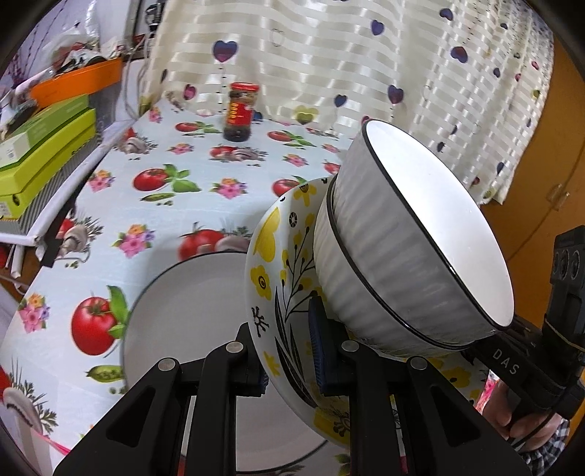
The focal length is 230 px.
### How far away does the spot at pixel (x=301, y=257) sit from the point where this was shot? Answer in mm.
129 mm from the camera.

### From the camera, how far is the spot at pixel (x=274, y=217)? Answer in mm.
About 114 mm from the camera.

### The spot at pixel (x=287, y=75): how much farther than the spot at pixel (x=362, y=241)? Answer in mm.
The spot at pixel (x=287, y=75) sits 399 mm further back.

### Please verify whether the lens is less than 900 mm from the spot at pixel (x=287, y=87). (yes/no)
yes

### What's the distance from my viewpoint to the spot at pixel (x=260, y=236)? Answer in mm.
Maybe 101 mm.

